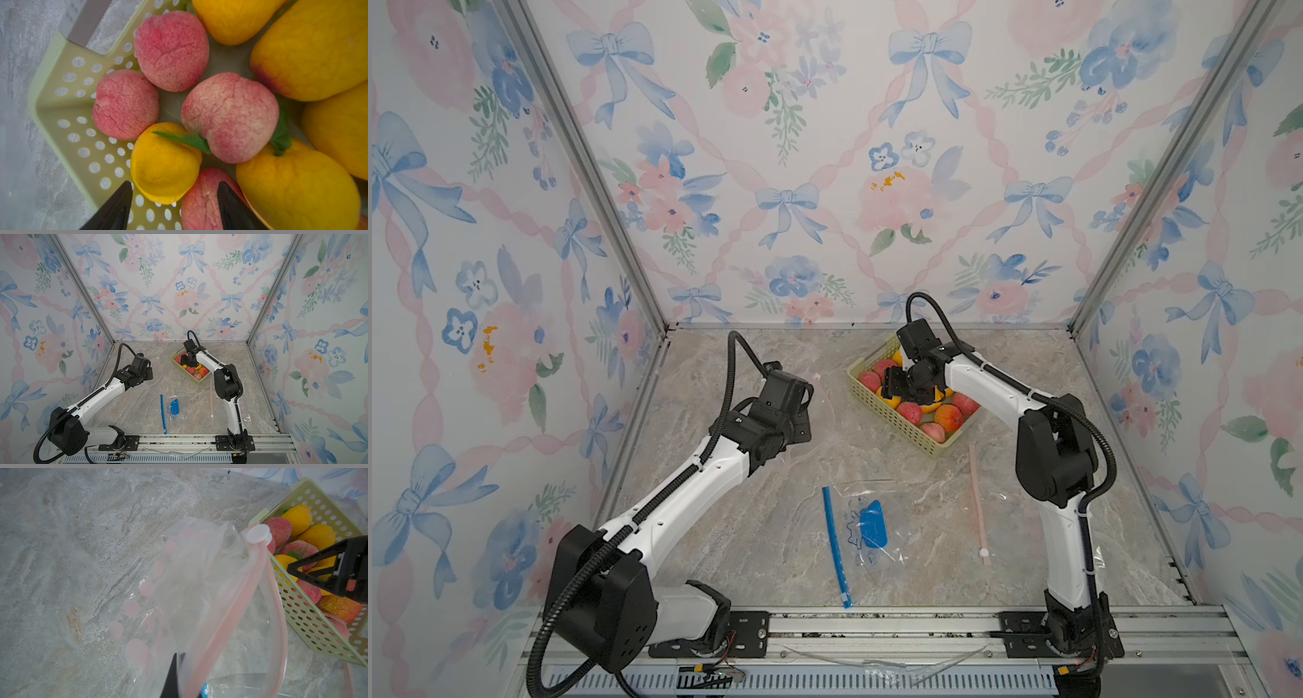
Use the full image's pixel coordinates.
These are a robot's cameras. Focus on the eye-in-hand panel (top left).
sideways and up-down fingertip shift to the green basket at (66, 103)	left 10 cm / up 4 cm
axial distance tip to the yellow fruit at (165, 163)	1 cm
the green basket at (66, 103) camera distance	11 cm
